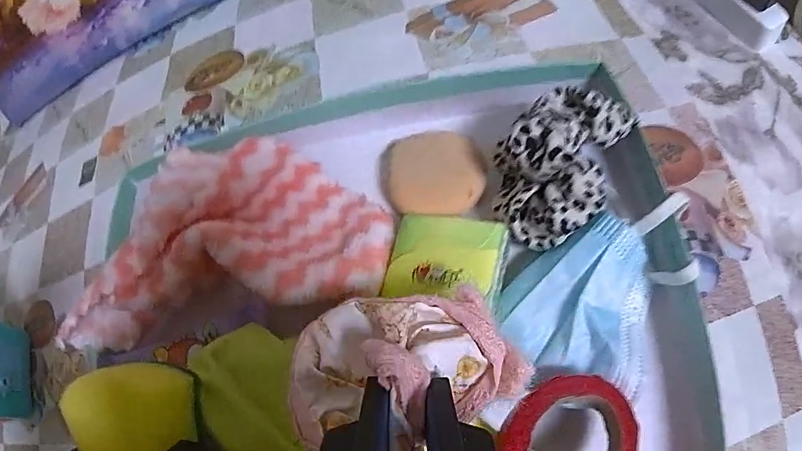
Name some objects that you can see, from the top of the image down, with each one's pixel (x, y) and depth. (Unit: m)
- beige sponge: [443, 172], 0.205 m
- black and white scrunchie: [550, 190], 0.171 m
- pink striped cloth: [263, 215], 0.199 m
- blue face mask: [580, 306], 0.164 m

